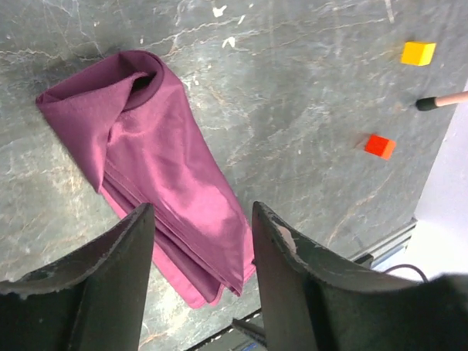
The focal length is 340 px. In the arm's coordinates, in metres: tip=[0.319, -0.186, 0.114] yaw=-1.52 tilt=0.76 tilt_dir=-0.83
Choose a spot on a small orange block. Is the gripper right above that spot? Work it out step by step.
Small orange block: pixel (379, 146)
Spot straight below the gripper: (119, 148)
Error right in the image ≈ 0.359 m
Error up in the image ≈ -0.082 m
Image right, in the arm's axes = (cos(yaw), sin(yaw)) = (cos(-1.52), sin(-1.52)) = (0.051, -0.999)
Image up, in the arm's axes = (-sin(yaw), cos(yaw)) = (0.999, 0.051)
Move = error right · image right + error up · image up = 0.359 · (0.051, -0.999) + (-0.082) · (0.999, 0.051) = (-0.064, -0.363) m
Goal = tip + move = (0.319, -0.186) + (-0.064, -0.363) = (0.255, -0.549) m
Length of the move = √((-0.064)² + (-0.363)²) = 0.369 m
Lined up (within 0.02 m)? 0.369 ≥ 0.02, so no
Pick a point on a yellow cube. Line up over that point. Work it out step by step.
Yellow cube: pixel (418, 49)
Spot straight below the gripper: (119, 148)
Error right in the image ≈ 0.390 m
Error up in the image ≈ 0.039 m
Image right, in the arm's axes = (cos(yaw), sin(yaw)) = (cos(-1.52), sin(-1.52)) = (0.051, -0.999)
Image up, in the arm's axes = (-sin(yaw), cos(yaw)) = (0.999, 0.051)
Move = error right · image right + error up · image up = 0.390 · (0.051, -0.999) + 0.039 · (0.999, 0.051) = (0.059, -0.388) m
Goal = tip + move = (0.319, -0.186) + (0.059, -0.388) = (0.378, -0.574) m
Length of the move = √(0.059² + (-0.388)²) = 0.392 m
Lined up to begin with (within 0.02 m)? 0.392 ≥ 0.02, so no
